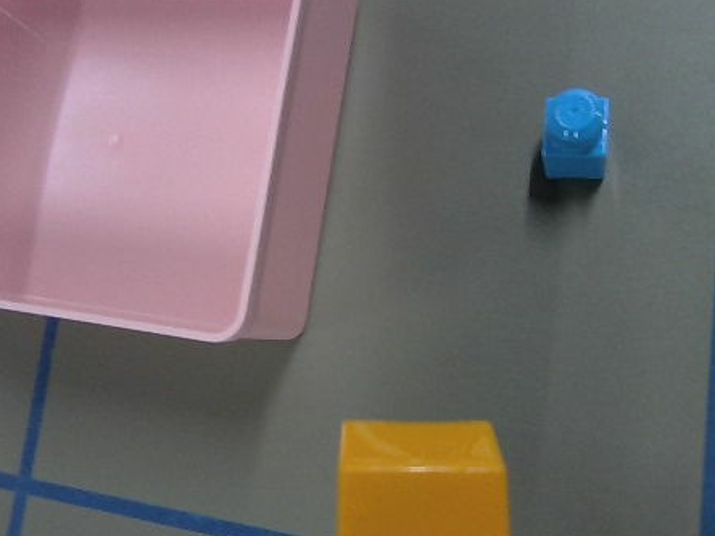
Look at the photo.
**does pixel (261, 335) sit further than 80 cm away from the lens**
no

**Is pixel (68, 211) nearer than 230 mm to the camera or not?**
no

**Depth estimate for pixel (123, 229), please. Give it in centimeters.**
48.1 cm

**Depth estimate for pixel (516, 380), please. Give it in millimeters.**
397 mm

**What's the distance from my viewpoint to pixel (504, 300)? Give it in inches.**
16.0 in

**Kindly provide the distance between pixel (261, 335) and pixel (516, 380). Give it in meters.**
0.137 m

